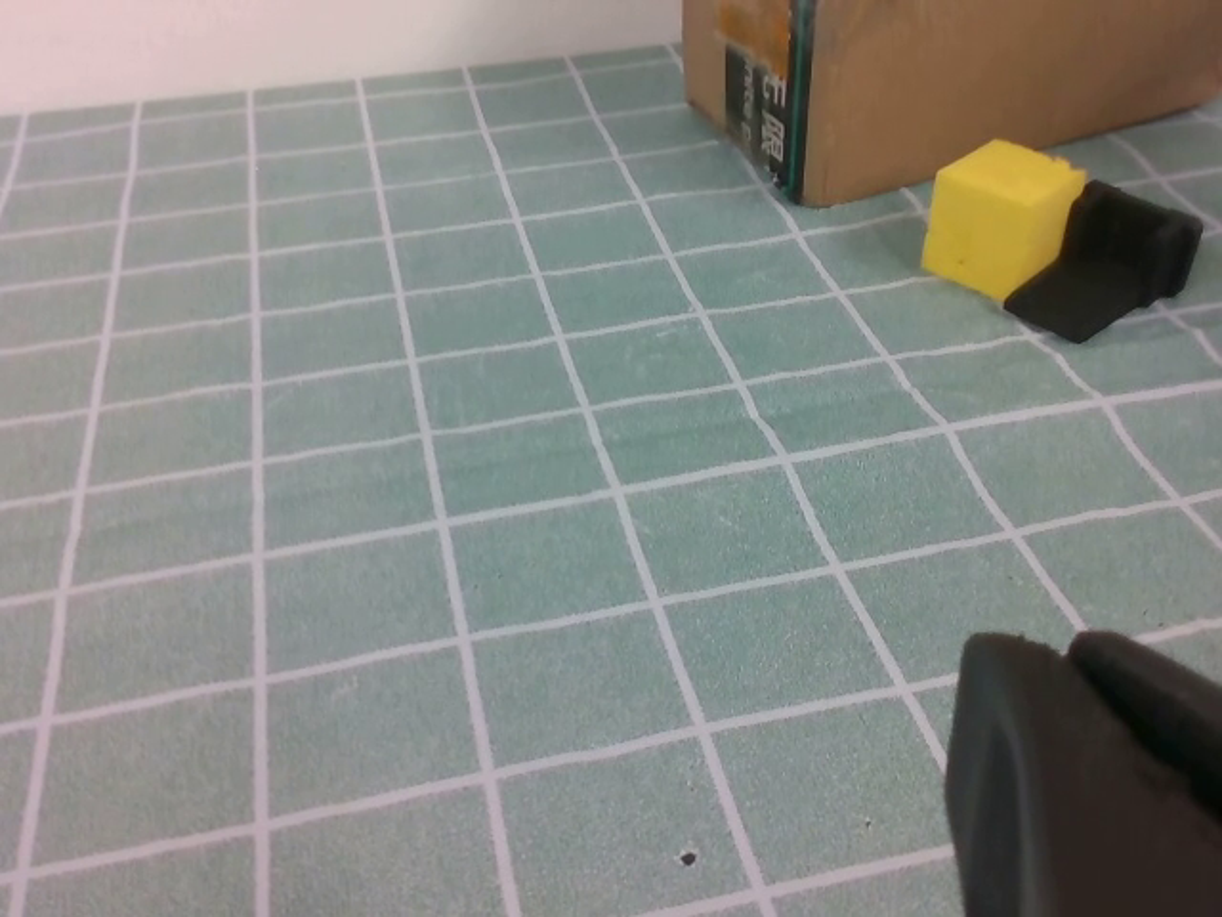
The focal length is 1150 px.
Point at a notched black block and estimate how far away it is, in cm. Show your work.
Location: (1108, 258)
Opposite edges: (1063, 337), (1157, 205)
Size in the image = √((1157 − 1063)² + (337 − 205)²) = 162 px
Physical size ≈ 5.1 cm
Depth = focal length × physical size / size in the image = 1150 × 5.1 / 162 = 36.2 cm
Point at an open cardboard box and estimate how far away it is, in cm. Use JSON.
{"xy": [955, 86], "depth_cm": 44.3}
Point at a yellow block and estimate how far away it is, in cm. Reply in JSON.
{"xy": [997, 214], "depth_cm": 38.1}
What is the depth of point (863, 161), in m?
0.45
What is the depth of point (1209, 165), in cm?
46.0
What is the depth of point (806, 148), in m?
0.44
